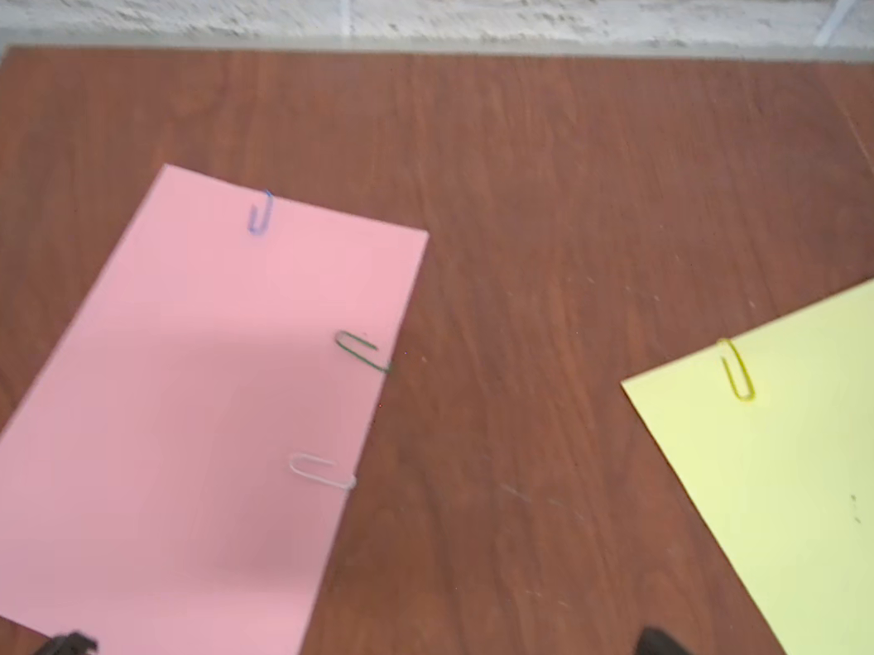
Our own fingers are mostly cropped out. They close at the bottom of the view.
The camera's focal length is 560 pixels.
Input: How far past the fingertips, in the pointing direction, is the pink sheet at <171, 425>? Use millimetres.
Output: ~145 millimetres.
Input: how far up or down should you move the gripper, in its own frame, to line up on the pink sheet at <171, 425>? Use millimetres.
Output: Down 59 millimetres.
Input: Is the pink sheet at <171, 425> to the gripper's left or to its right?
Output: Left.
